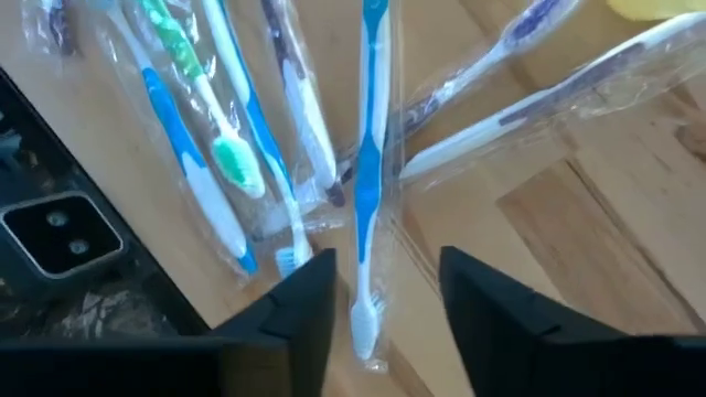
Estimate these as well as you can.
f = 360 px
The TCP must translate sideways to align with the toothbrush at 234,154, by 6.7cm left.
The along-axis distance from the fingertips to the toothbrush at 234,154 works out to 6.2cm.
